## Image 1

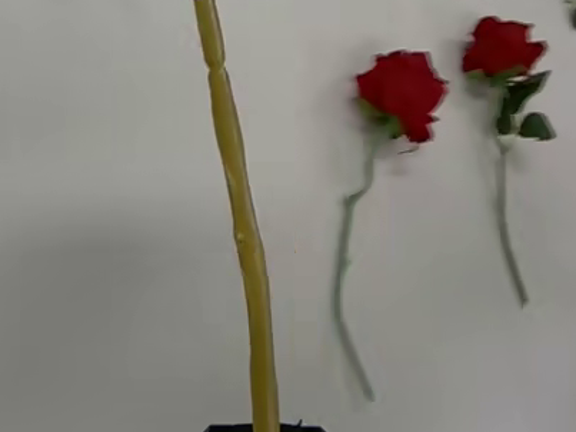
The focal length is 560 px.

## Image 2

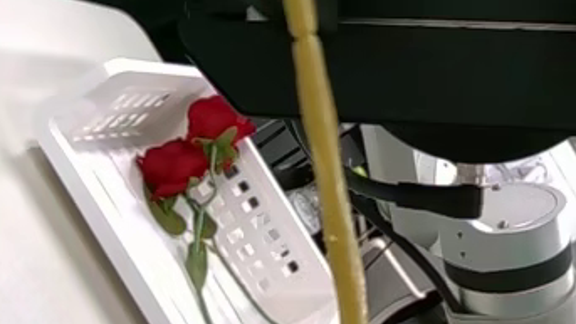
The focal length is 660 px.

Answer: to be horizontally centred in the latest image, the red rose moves right.
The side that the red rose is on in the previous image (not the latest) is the right.
